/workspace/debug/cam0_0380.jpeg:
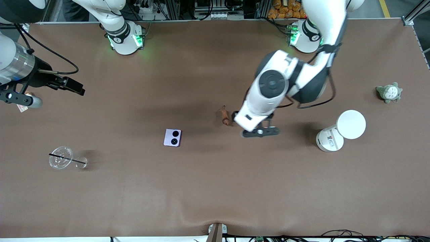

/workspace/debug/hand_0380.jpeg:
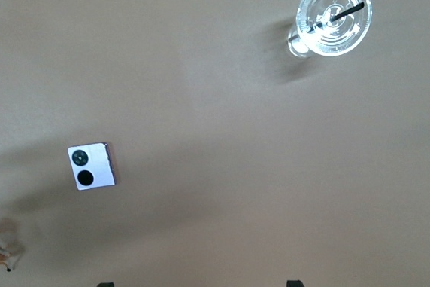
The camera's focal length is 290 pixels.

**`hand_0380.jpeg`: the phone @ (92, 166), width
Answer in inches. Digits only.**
3.1

